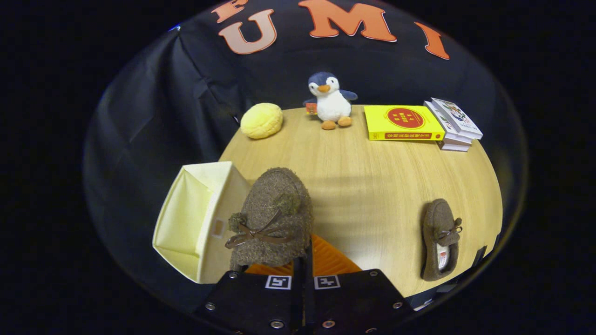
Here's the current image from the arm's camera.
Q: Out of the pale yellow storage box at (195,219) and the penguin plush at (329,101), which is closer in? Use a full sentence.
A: Comparing the pale yellow storage box at (195,219) with the penguin plush at (329,101), the nearer to the camera is the pale yellow storage box.
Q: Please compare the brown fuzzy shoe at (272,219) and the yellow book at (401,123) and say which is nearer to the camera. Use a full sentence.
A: In the comparison between the brown fuzzy shoe at (272,219) and the yellow book at (401,123), the closer to the camera is the brown fuzzy shoe.
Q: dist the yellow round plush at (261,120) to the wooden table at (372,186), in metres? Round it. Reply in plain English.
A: Straight-line distance, the yellow round plush at (261,120) to the wooden table at (372,186): 0.43 metres.
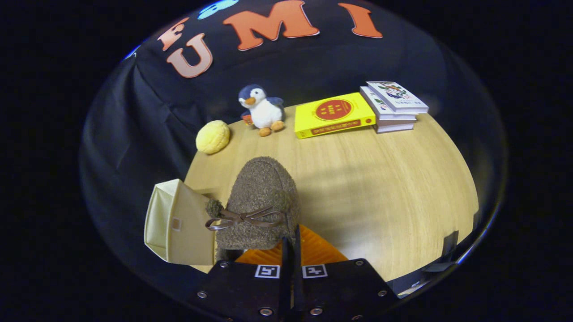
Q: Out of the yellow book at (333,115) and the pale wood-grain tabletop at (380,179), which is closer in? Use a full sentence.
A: Comparing the yellow book at (333,115) with the pale wood-grain tabletop at (380,179), the nearer to the camera is the pale wood-grain tabletop.
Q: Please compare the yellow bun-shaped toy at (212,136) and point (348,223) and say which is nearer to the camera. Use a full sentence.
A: In the comparison between the yellow bun-shaped toy at (212,136) and point (348,223), the closer to the camera is point (348,223).
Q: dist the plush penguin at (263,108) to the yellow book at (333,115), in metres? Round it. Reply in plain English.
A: Straight-line distance, the plush penguin at (263,108) to the yellow book at (333,115): 0.25 metres.
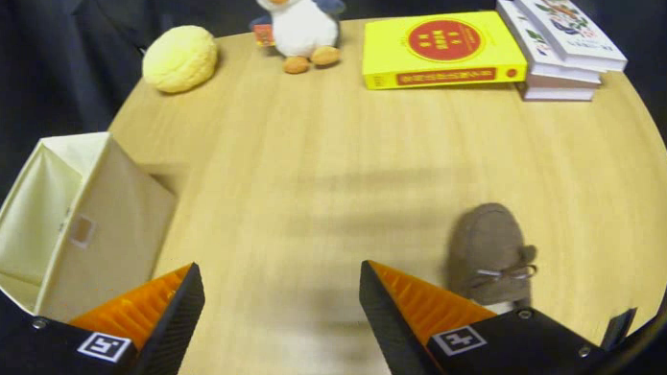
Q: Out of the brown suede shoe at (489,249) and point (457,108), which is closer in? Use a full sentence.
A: Comparing the brown suede shoe at (489,249) with point (457,108), the nearer to the camera is the brown suede shoe at (489,249).
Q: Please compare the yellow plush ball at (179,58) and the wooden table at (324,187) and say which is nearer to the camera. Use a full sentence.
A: In the comparison between the yellow plush ball at (179,58) and the wooden table at (324,187), the closer to the camera is the wooden table.
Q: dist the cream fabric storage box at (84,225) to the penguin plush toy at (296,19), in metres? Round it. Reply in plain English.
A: Straight-line distance, the cream fabric storage box at (84,225) to the penguin plush toy at (296,19): 0.49 metres.
